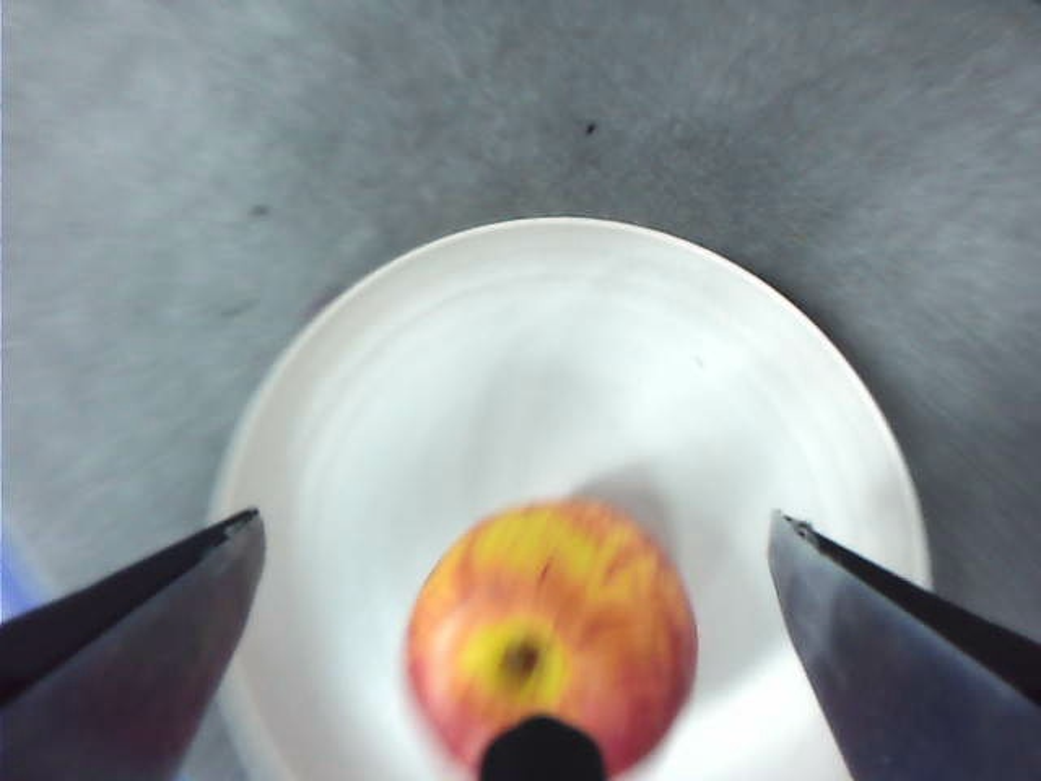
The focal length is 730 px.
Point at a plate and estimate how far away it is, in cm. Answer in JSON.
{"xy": [529, 358], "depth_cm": 23.2}
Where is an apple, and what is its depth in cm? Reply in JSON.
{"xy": [555, 614], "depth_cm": 15.5}
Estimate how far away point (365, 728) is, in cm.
22.5
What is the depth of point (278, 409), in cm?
23.3
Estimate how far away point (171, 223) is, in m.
0.275
